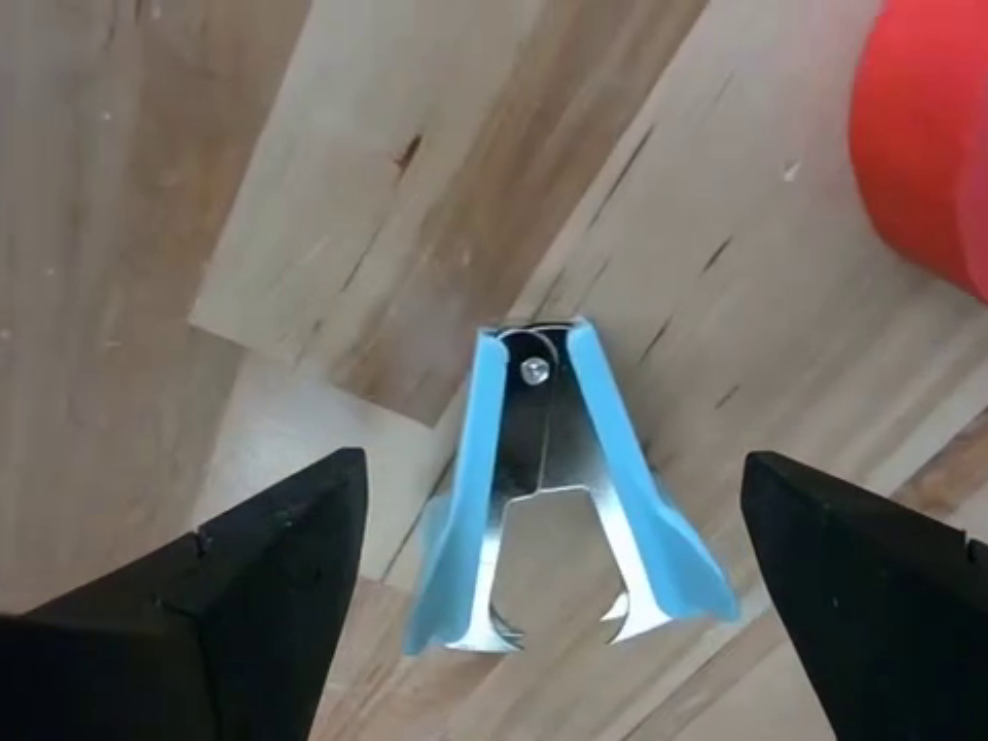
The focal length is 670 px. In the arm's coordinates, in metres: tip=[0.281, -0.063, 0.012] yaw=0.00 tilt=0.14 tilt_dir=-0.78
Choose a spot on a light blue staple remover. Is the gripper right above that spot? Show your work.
Light blue staple remover: at (548, 437)
Spot straight below the gripper: (553, 478)
Offset right in the picture ≈ -0.001 m
Offset up in the picture ≈ 0.008 m
Picture right, in the arm's axes = (cos(yaw), sin(yaw)) = (cos(0.00), sin(0.00)) = (1.000, 0.000)
Picture up, in the arm's axes = (-sin(yaw), cos(yaw)) = (0.000, 1.000)
Move = offset right × picture right + offset up × picture up = -0.001 × (1.000, 0.000) + 0.008 × (0.000, 1.000) = (-0.001, 0.008) m
Goal = tip + move = (0.281, -0.063) + (-0.001, 0.008) = (0.280, -0.055) m
Length of the move = √((-0.001)² + 0.008²) = 0.008 m
Lined up (within 0.02 m)? 0.008 < 0.02, so yes
